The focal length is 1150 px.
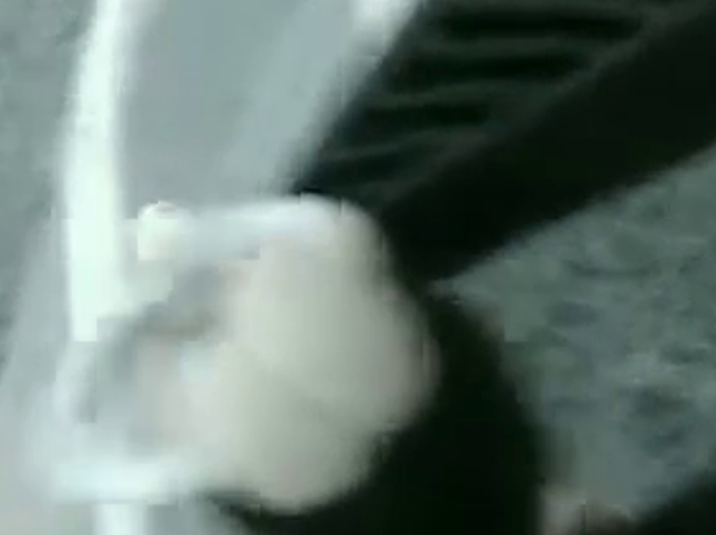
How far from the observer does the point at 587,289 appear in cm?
32.9

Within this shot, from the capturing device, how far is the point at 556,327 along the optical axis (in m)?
0.324

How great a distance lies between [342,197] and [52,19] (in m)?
0.427

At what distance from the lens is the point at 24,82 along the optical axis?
45.5 cm

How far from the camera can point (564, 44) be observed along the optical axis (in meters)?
0.072

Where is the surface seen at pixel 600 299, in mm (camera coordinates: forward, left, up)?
(327, -65, -9)

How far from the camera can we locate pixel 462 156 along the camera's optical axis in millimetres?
75

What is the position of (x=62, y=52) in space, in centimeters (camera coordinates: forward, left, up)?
(46.0, 11.8, 8.7)

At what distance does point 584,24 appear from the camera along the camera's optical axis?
7.2 cm

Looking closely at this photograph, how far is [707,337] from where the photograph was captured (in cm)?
31.2

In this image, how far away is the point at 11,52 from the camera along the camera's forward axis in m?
0.470

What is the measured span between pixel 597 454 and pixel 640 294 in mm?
49
